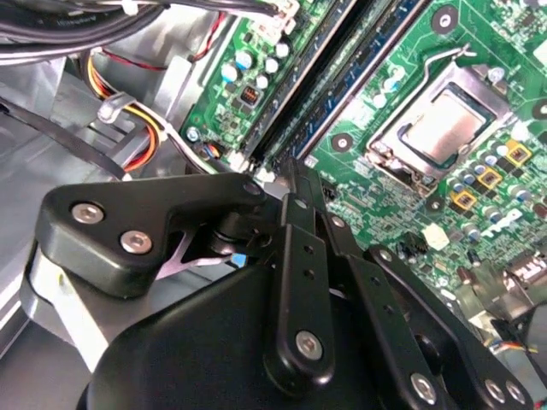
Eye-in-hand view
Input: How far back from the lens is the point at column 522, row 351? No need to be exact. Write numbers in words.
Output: Two hundred three millimetres
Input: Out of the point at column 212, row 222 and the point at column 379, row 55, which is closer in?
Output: The point at column 212, row 222
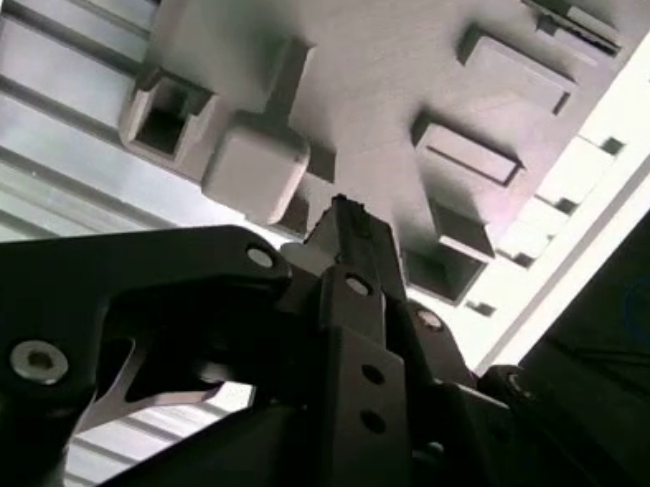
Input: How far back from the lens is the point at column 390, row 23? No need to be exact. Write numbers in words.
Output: Three hundred twenty-two millimetres
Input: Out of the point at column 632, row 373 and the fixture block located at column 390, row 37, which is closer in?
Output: The fixture block located at column 390, row 37
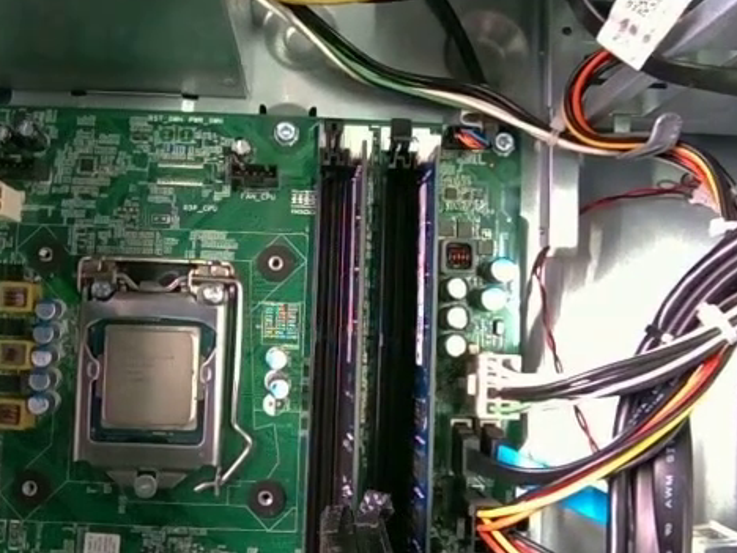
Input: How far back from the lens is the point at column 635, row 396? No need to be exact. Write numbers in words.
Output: One hundred sixty-seven millimetres
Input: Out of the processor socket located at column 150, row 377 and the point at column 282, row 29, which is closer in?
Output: The processor socket located at column 150, row 377
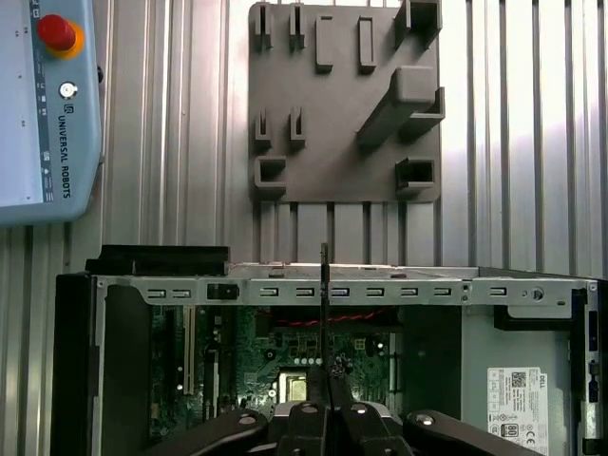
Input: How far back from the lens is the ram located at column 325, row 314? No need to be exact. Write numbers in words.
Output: One hundred ninety-three millimetres
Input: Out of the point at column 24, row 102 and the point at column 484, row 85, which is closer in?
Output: The point at column 24, row 102
